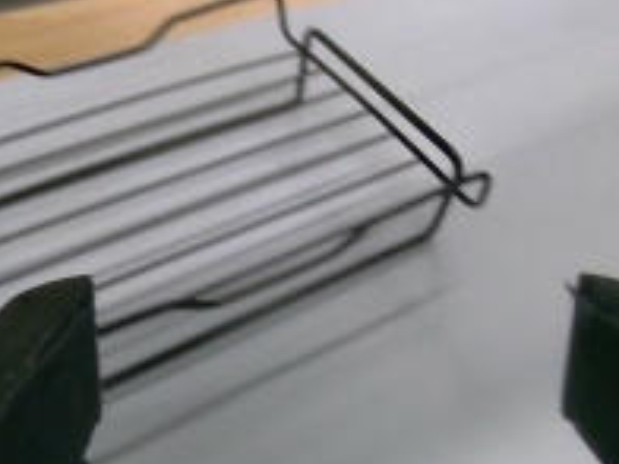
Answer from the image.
### Please tell me the depth of the rack at (x=172, y=200) as seen from the camera.
30.7cm

### Where along the depth axis is the surface at (x=254, y=99), counting from the camera?
36.4cm

### Judge whether the surface at (x=607, y=187) lies more than 18cm away from the camera. (Y/N)
Y

### how far between the rack at (x=172, y=200) and the surface at (x=61, y=408)
23.3cm

